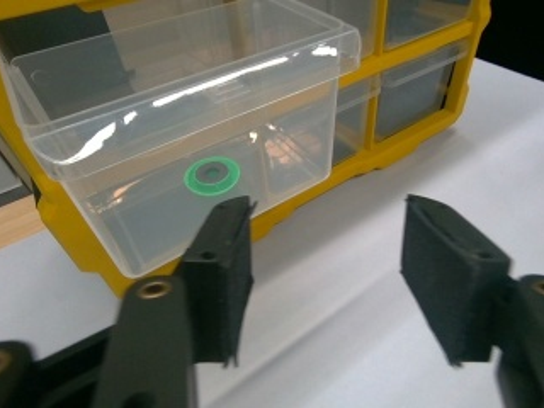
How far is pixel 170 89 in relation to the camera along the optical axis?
0.113 metres

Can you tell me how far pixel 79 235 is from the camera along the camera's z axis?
223 millimetres

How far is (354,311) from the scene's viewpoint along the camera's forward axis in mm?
267

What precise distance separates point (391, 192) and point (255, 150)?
0.227m

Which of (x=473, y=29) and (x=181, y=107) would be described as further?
(x=473, y=29)

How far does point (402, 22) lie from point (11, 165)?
135.3 centimetres

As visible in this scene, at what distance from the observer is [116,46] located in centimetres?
18.7

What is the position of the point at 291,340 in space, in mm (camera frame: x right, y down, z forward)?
(14, 96, 257)

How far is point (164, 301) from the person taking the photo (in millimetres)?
68

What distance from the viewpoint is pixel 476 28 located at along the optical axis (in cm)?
33.4

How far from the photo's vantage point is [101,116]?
4.19 inches

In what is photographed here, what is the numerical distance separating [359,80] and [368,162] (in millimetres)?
89

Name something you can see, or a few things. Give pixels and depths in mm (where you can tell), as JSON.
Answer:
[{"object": "small green ring", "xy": [213, 175]}, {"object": "drawer", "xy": [184, 109], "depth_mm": 116}]

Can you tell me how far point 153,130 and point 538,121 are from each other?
1.500 ft

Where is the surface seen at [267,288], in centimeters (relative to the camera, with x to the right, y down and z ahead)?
(-0.3, 6.6, 28.9)

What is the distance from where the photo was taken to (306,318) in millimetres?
267

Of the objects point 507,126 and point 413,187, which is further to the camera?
point 507,126

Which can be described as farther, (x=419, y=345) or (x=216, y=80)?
(x=419, y=345)
